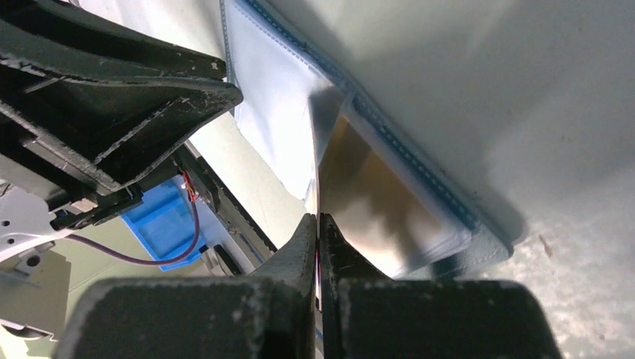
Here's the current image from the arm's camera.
### What is the Euclidean distance between the surface at (26,111) and the surface at (141,124)? [centimeters] Format: JSON
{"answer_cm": 4.3}

### Which is farther out, the surface at (229,132) or the surface at (475,147)? Format: JSON
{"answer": "surface at (229,132)"}

### How far from the surface at (333,89) is the surface at (229,132)? [centimeters] Format: JSON
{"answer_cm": 15.0}

### Depth estimate for the surface at (49,185), please. [centimeters] Format: JSON
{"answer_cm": 14.1}

